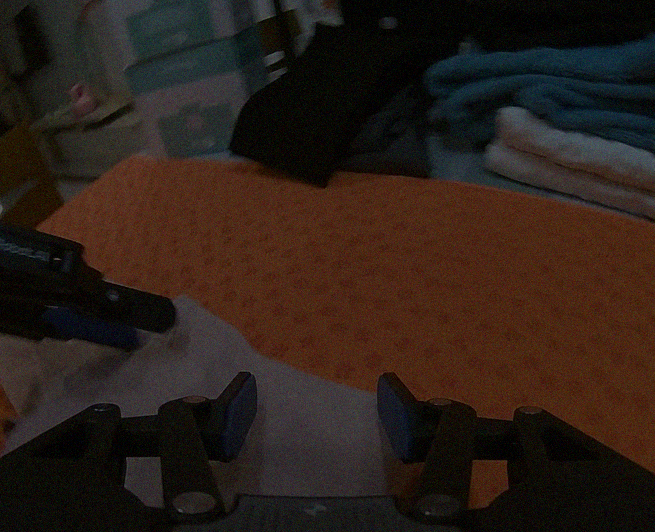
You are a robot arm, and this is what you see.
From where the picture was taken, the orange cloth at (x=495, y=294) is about 26.7 cm away.
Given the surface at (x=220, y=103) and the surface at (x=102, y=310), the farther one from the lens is the surface at (x=220, y=103).
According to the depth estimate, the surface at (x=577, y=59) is 28.3 cm from the camera.
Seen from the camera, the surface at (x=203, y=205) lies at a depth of 41.9 cm.
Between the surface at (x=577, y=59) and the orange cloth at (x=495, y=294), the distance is 22.8 cm.
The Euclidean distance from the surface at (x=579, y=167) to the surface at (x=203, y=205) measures 36.8 cm.
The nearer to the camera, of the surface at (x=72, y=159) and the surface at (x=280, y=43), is the surface at (x=280, y=43).
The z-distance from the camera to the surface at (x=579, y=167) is 31.1 cm.
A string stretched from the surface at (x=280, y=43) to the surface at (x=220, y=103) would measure 22.4 cm.
